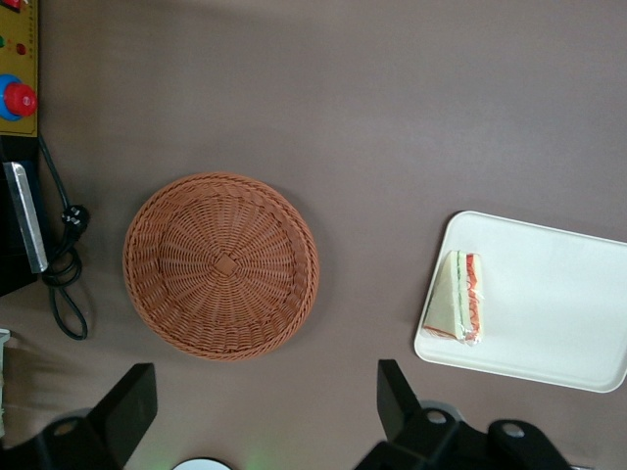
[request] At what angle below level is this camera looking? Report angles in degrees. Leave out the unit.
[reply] 78
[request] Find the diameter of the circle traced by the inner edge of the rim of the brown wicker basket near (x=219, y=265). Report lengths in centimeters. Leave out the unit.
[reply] 27.5
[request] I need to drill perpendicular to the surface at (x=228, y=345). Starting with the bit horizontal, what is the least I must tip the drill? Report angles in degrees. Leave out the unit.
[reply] 38
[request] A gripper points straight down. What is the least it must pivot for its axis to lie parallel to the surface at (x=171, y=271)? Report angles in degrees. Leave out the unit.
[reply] 88
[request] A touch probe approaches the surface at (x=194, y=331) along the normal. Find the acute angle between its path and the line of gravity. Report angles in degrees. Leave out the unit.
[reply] 49
